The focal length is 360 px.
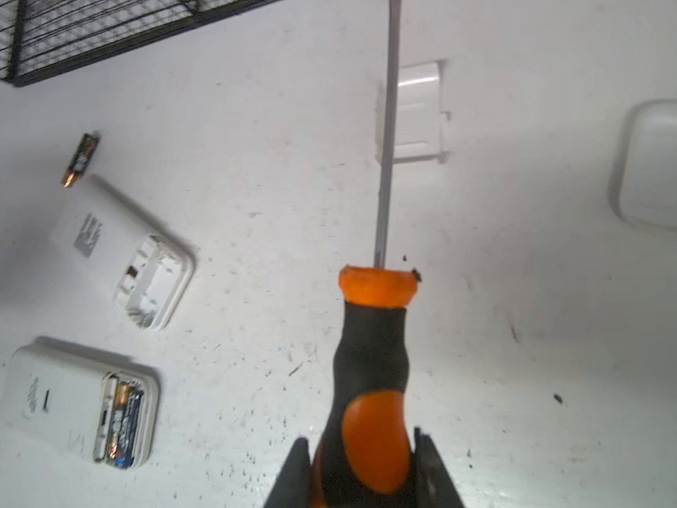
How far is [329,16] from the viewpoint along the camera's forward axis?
23.8 centimetres

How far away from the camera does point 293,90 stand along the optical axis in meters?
0.241

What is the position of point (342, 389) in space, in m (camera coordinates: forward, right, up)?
(0.085, 0.001, -0.030)

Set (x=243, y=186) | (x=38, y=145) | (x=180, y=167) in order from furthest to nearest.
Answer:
(x=38, y=145) → (x=180, y=167) → (x=243, y=186)

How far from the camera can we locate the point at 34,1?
36.8 centimetres

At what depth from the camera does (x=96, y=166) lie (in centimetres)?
30.3

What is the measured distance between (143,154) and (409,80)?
20.7 cm

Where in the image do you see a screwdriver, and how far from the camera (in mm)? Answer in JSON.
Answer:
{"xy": [373, 354], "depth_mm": 83}

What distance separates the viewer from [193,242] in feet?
0.836

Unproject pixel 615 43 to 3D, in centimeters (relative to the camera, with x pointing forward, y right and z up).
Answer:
(17.1, 14.0, 10.0)

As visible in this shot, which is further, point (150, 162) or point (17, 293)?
point (17, 293)

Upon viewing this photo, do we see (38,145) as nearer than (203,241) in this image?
No

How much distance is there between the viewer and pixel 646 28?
0.166 m

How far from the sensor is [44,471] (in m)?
0.278

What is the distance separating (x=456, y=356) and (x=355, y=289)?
0.118 meters

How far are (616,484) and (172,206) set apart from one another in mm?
294

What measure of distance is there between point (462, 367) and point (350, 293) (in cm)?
11.9

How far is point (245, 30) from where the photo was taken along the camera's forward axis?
26.4cm
